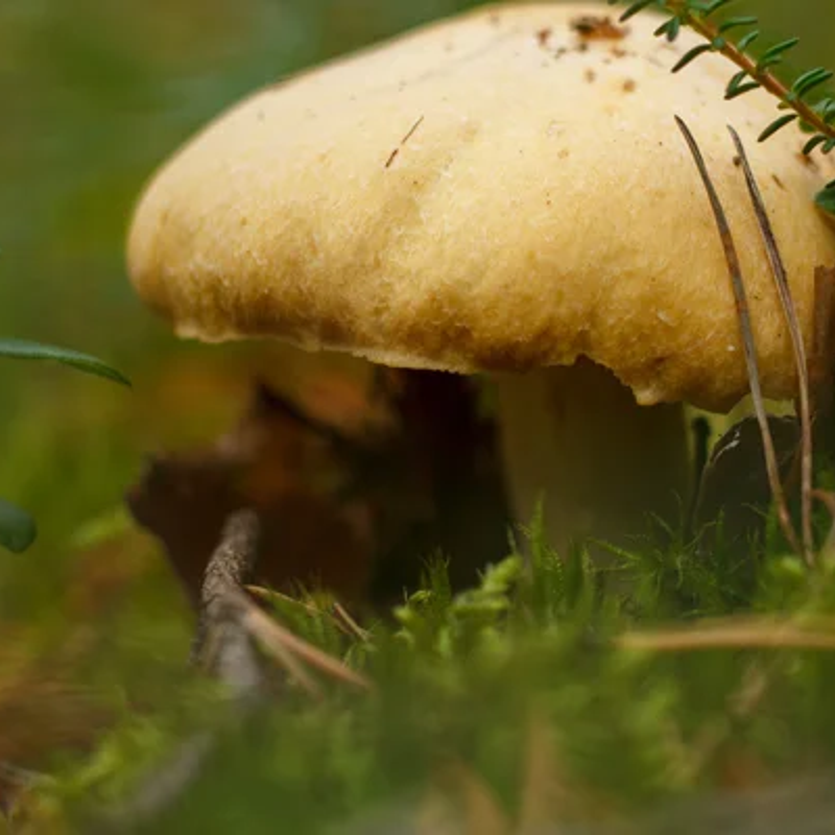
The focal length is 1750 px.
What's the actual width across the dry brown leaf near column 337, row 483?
0.031 metres
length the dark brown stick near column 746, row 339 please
0.043 metres
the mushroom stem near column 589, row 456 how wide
0.020 metres
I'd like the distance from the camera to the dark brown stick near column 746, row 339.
0.172 metres
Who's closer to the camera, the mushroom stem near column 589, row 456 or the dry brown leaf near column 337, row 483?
the mushroom stem
